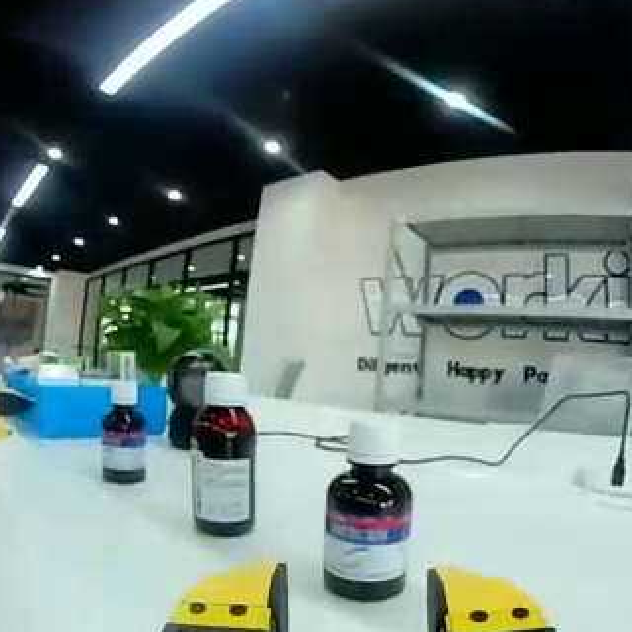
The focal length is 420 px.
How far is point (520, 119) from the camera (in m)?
2.581
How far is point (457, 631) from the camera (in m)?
0.073
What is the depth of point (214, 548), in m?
0.243
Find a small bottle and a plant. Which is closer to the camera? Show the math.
Small bottle: at (370, 498), depth: about 20.2 cm
Plant: at (155, 324), depth: about 80.5 cm
Comparison: 20.2 < 80.5
Answer: small bottle
